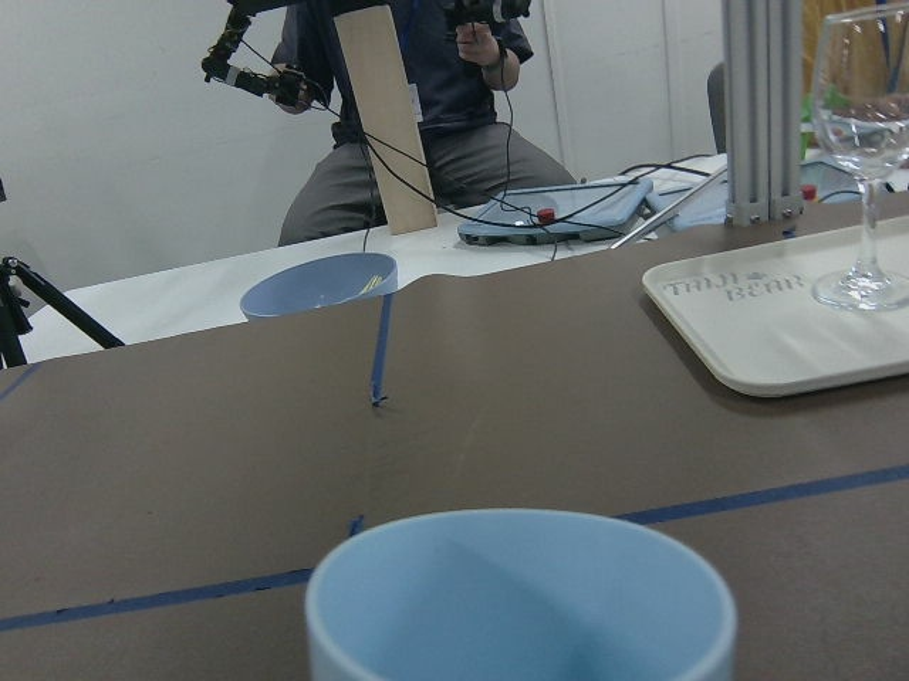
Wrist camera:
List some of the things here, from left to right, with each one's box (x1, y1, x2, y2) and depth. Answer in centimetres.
- black tripod: [0, 257, 125, 369]; 85.9 cm
- light blue cup: [240, 253, 398, 321]; 88.7 cm
- wooden board: [335, 6, 437, 234]; 116.4 cm
- light blue plastic case: [459, 179, 653, 245]; 107.0 cm
- white tray: [643, 217, 909, 397]; 50.4 cm
- clear wine glass: [812, 3, 909, 311]; 42.0 cm

